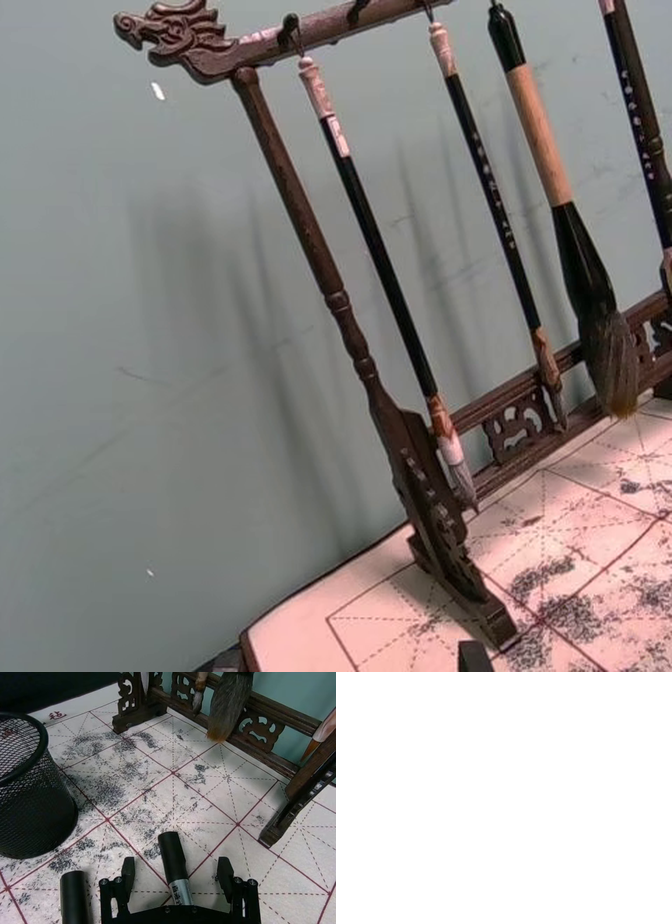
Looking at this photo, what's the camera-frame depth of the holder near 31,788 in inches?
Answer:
Close to 5.8 inches.
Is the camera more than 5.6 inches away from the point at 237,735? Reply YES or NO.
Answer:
YES
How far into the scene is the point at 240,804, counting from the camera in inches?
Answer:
It's 9.6 inches away.
